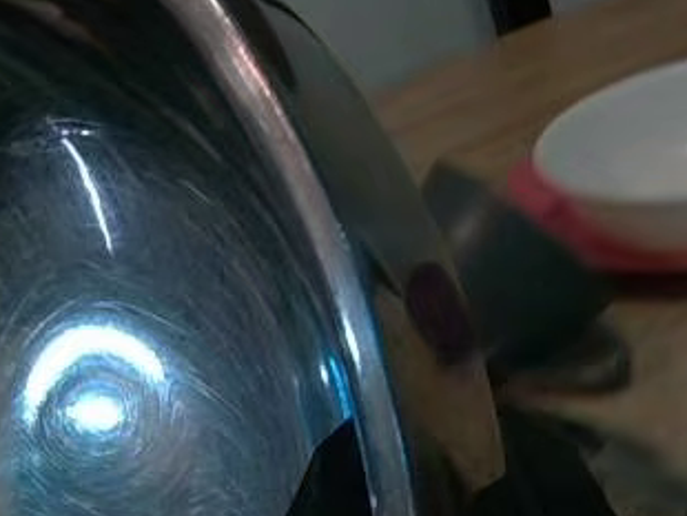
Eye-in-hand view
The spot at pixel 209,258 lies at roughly 11.9 cm from the camera.
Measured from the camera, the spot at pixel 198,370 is 12.2 cm away.
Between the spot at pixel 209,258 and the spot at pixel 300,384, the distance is 2.1 cm.
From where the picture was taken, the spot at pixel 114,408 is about 13.0 cm away.
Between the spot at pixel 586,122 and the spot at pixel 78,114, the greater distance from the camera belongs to the spot at pixel 586,122.
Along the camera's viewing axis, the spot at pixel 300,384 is 11.4 cm out.
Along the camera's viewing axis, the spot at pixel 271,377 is 11.6 cm out.
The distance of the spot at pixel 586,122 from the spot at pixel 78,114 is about 37.3 cm.
